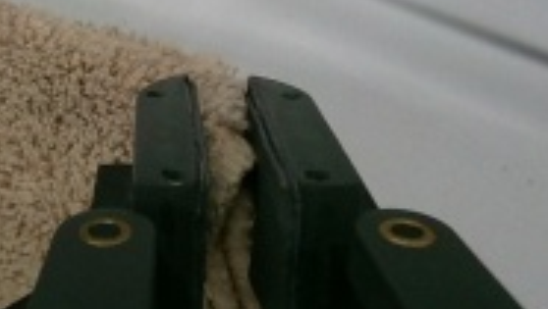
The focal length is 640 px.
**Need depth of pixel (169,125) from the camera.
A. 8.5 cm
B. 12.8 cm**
A

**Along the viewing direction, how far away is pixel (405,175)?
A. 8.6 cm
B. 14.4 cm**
B

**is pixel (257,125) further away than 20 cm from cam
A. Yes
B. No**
B

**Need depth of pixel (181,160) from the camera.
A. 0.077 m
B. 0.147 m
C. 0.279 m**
A

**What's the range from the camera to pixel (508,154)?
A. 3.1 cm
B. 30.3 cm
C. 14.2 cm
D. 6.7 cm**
C

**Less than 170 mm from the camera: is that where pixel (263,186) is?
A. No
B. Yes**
B

